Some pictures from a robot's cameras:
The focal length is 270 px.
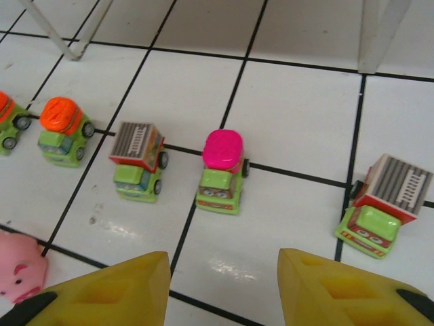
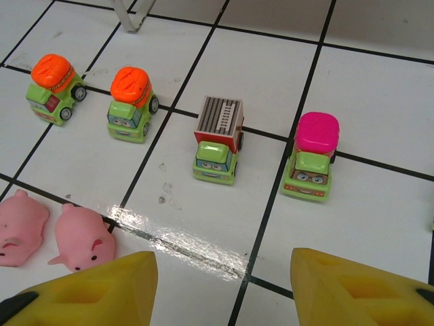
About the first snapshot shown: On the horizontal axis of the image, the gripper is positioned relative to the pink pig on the right.
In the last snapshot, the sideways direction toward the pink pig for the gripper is left.
